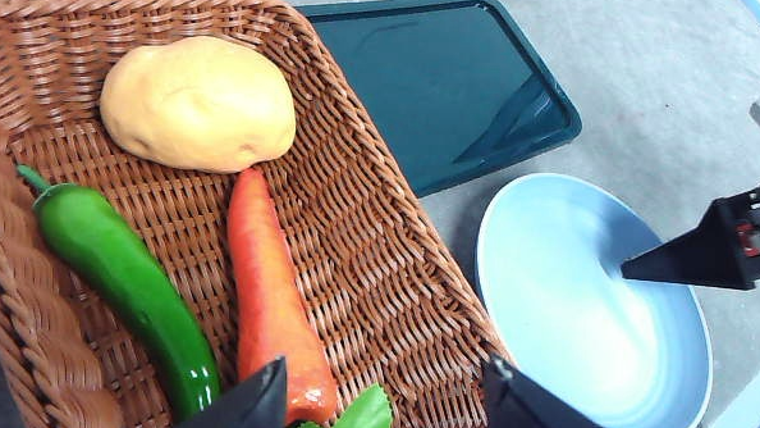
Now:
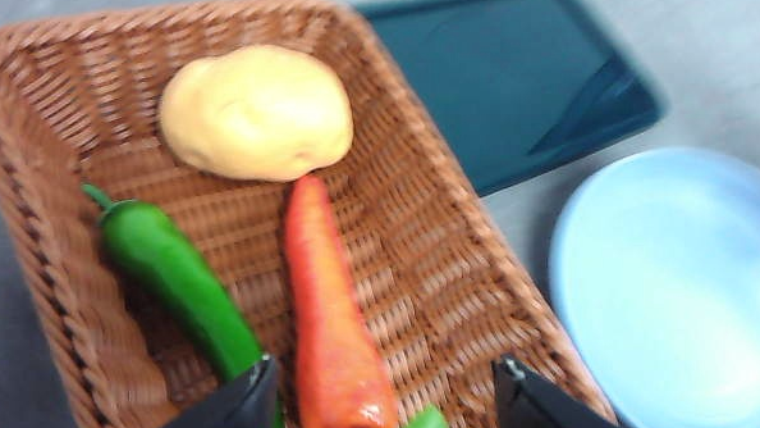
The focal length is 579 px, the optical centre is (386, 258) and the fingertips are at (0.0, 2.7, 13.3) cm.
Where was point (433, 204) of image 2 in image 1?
[371, 202]
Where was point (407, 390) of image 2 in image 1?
[343, 378]
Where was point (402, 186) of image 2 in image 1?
[341, 185]
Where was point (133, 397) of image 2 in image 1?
[71, 380]
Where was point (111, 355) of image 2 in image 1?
[50, 337]
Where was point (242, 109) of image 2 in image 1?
[189, 98]
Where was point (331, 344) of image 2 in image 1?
[276, 331]
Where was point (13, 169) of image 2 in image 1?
out of view
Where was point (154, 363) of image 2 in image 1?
[89, 349]
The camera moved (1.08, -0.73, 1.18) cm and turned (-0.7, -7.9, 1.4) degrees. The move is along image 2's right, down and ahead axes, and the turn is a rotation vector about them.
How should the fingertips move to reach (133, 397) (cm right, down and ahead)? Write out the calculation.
Match in image 1: (71, 380)
Lens distortion: small
With the camera's turn undone = (71, 380) rotated by (0.7, 7.9, -1.4) degrees = (171, 372)
Disparity in x = 171 − 133 = 38 px
Pixels from centre = 171 − 386 = -215 px
Depth = (focal length × move right − pixels from centre × move ahead) ÷ disparity = (579 × 1.08 − (-215) × 1.18) ÷ 38 = (625.32 − (-253.7)) ÷ 38 = 879.02 ÷ 38 = 23.1 cm
Right of the camera = (x − centre x) × depth ÷ focal length = (133 − 386) × 23.1 ÷ 579 = -10.1 cm
Down from the camera = (y − centre y) × depth ÷ focal length = (397 − 258) × 23.1 ÷ 579 = 5.5 cm
From the fingertips = (right, down, depth) − fingertips = (-10.1, 5.5, 23.1) − (0.0, 2.7, 13.3) = (-10.1, 2.8, 9.8) cm
Between the fingers? no
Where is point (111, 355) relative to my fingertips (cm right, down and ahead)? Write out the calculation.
Match in image 1: (50, 337)
Lens distortion: small
With the camera's turn undone = (50, 337) rotated by (0.7, 7.9, -1.4) degrees = (152, 332)
Disparity in x = 152 − 111 = 41 px
Pixels from centre = 152 − 386 = -234 px
Depth = (focal length × move right − pixels from centre × move ahead) ÷ disparity = (579 × 1.08 − (-234) × 1.18) ÷ 41 = (625.32 − (-276.12)) ÷ 41 = 901.44 ÷ 41 = 22.0 cm
Right of the camera = (x − centre x) × depth ÷ focal length = (111 − 386) × 22.0 ÷ 579 = -10.4 cm
Down from the camera = (y − centre y) × depth ÷ focal length = (355 − 258) × 22.0 ÷ 579 = 3.7 cm
From the fingertips = (right, down, depth) − fingertips = (-10.4, 3.7, 22.0) − (0.0, 2.7, 13.3) = (-10.4, 1.0, 8.7) cm
Between the fingers? no
